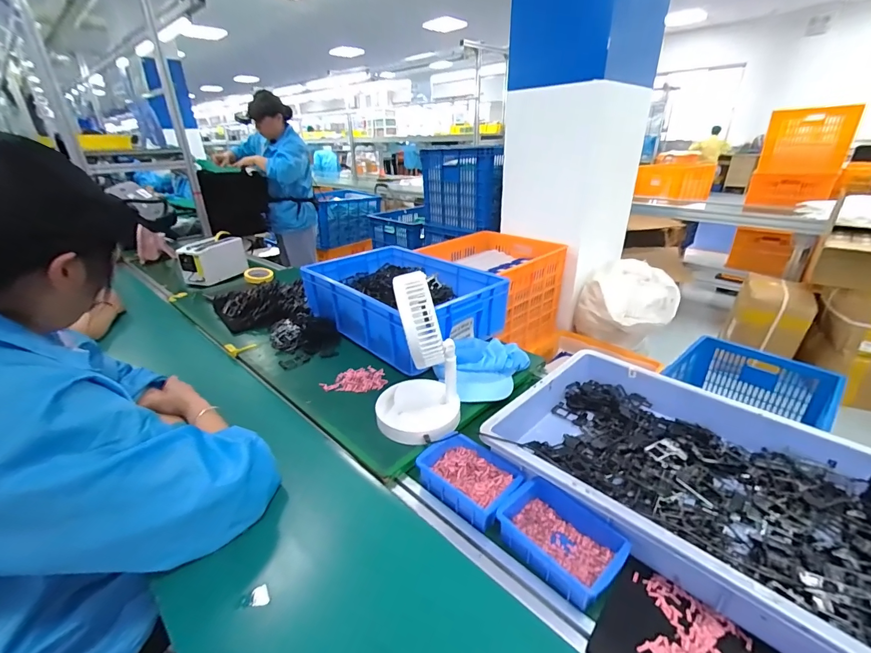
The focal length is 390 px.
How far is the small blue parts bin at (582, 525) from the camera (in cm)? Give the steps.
Endpoints: (510, 495), (612, 581)
Real size ≈ 18.0 cm
Size in the image = √((612 - 510)² + (581 - 495)²) = 133 px
Depth = focal length × real size / size in the image = 390 × 18.0 / 133 = 52.8 cm
